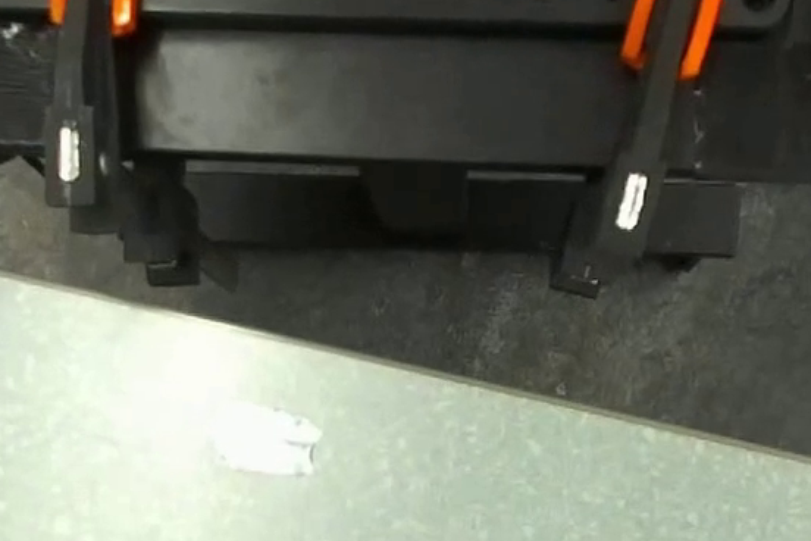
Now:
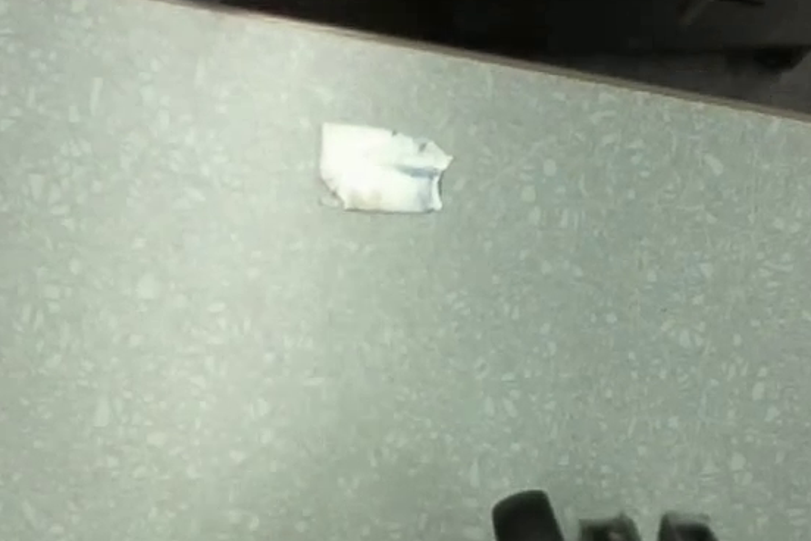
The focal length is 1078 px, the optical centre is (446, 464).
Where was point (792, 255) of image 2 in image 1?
[597, 522]
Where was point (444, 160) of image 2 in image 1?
[316, 434]
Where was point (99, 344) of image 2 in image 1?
out of view
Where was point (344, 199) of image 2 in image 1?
[231, 461]
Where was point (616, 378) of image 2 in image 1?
out of view
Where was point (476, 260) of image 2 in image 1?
[339, 516]
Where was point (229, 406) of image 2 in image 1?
out of view
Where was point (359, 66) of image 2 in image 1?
[248, 356]
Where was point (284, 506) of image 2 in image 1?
out of view
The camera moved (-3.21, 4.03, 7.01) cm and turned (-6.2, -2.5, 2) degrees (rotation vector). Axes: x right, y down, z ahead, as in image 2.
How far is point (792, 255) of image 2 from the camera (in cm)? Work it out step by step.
In image 1: (597, 522)
Lens distortion: small
Without the rotation = (597, 522) rotated by (6.2, 2.5, -2) degrees = (645, 399)
Disparity in x = 645 − 792 = -147 px
Pixels from centre = 645 − 446 = 199 px
Depth = (focal length × move right − pixels from centre × move ahead) ÷ disparity = (1078 × (-3.21) − 199 × 7.01) ÷ (-147) = (-3460.38 − 1394.99) ÷ (-147) = -4855.37 ÷ (-147) = 33.0 cm
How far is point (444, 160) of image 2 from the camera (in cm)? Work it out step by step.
In image 1: (316, 434)
Lens distortion: small
Without the rotation = (316, 434) rotated by (6.2, 2.5, -2) degrees = (360, 321)
Disparity in y = 321 − 160 = 161 px
Pixels from centre = 321 − 464 = -143 px
Depth = (focal length × move down − pixels from centre × move ahead) ÷ disparity = (1078 × 4.03 − (-143) × 7.01) ÷ 161 = (4344.34 − (-1002.43)) ÷ 161 = 5346.77 ÷ 161 = 33.2 cm
